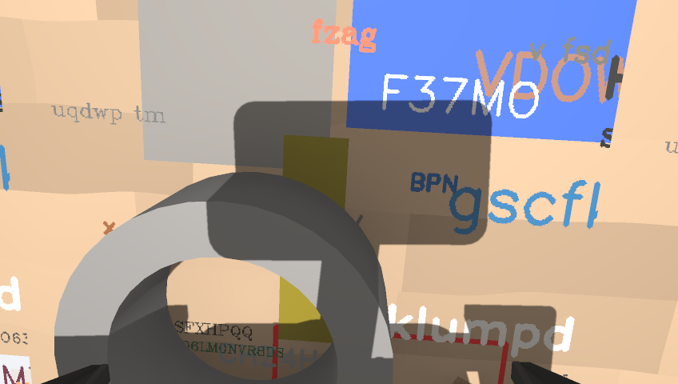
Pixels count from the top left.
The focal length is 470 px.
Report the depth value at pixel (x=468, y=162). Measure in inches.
7.2 inches
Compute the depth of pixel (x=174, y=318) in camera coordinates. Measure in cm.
20.4 centimeters
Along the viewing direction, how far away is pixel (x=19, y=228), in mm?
198 millimeters
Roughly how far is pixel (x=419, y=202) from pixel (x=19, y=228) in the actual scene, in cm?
16.7 centimeters
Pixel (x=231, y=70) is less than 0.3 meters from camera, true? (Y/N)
Y
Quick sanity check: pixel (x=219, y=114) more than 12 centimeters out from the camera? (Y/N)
Y
